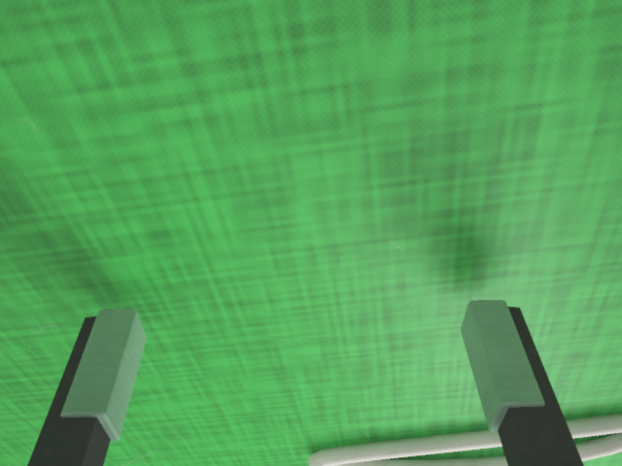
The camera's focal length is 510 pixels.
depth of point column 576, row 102 About 10.8 cm.
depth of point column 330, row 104 About 10.7 cm.
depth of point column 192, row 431 About 20.3 cm.
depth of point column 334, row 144 About 11.4 cm.
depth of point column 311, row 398 About 18.8 cm.
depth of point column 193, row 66 About 10.1 cm.
